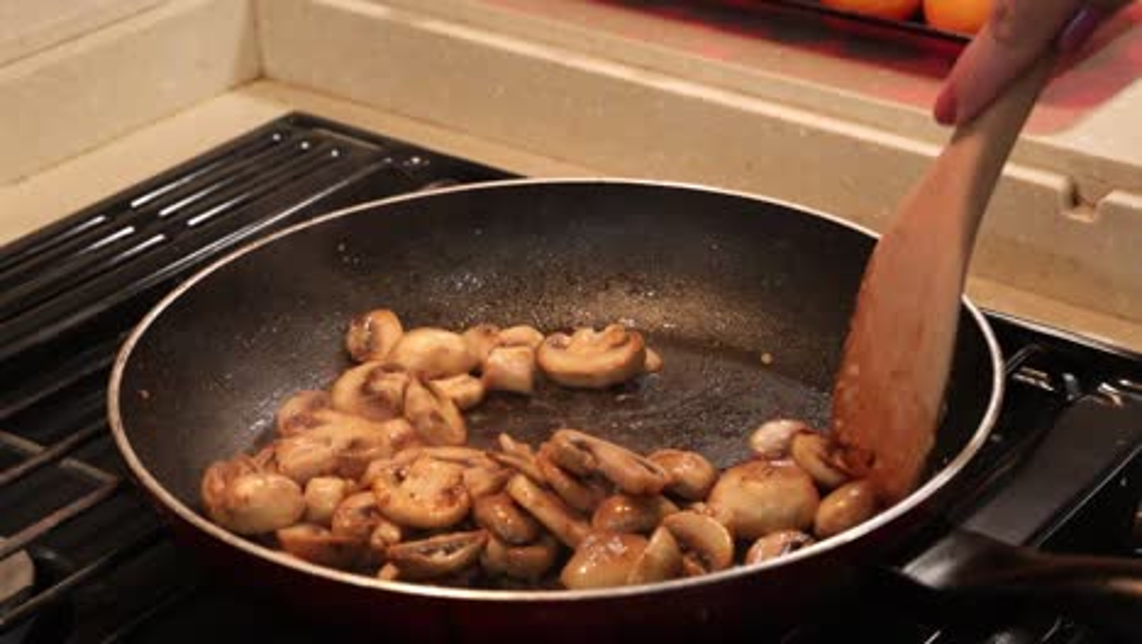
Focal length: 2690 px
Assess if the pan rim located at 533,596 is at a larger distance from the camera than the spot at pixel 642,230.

No

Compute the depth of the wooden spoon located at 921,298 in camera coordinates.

Approx. 86.0 cm

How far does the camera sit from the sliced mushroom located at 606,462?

Approx. 85.3 cm

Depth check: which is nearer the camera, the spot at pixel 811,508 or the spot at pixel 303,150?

The spot at pixel 811,508

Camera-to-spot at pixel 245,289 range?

Approx. 99.7 cm

